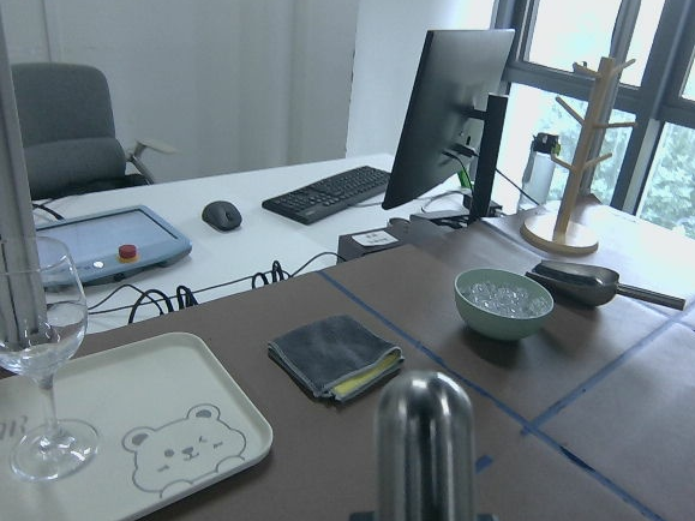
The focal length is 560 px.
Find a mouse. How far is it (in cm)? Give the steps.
Location: (222, 216)
Endpoints: (202, 216), (240, 216)
Apparent size = 240 − 202 = 38 px
Real size ≈ 8.4 cm
Distance = focal length × real size ÷ apparent size = 560 × 8.4 ÷ 38 = 123.8 cm
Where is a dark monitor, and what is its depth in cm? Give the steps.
Location: (462, 63)
Endpoints: (430, 189), (471, 30)
Apparent size = √((471 − 430)² + (189 − 30)²) = 164 px
Real size ≈ 32.2 cm
Distance = focal length × real size ÷ apparent size = 560 × 32.2 ÷ 164 = 110.0 cm
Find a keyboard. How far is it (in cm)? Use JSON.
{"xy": [331, 195], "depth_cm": 142.5}
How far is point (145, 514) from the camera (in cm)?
44.6
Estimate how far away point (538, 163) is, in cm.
136.7
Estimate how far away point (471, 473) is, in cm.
11.5
